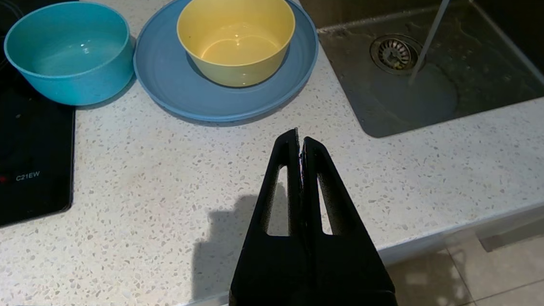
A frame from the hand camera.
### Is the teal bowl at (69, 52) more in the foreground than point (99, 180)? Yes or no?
no

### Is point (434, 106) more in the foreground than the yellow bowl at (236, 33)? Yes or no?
no

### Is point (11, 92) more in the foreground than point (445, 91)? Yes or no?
yes

